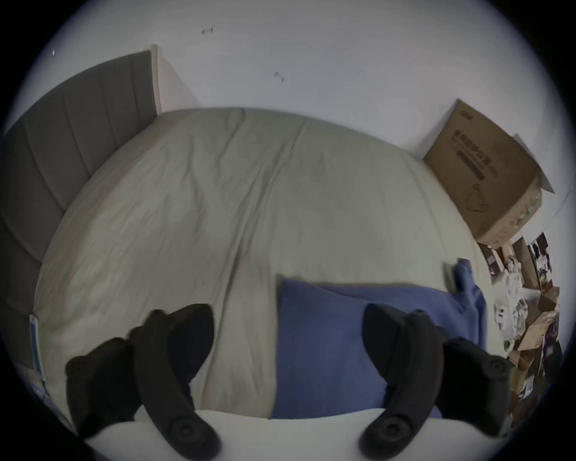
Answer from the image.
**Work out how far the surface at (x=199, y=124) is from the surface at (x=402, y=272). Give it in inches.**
About 27.1 inches.

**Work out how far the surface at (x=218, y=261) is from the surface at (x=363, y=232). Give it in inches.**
About 9.5 inches.

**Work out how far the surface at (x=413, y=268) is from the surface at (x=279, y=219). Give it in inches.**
About 10.4 inches.

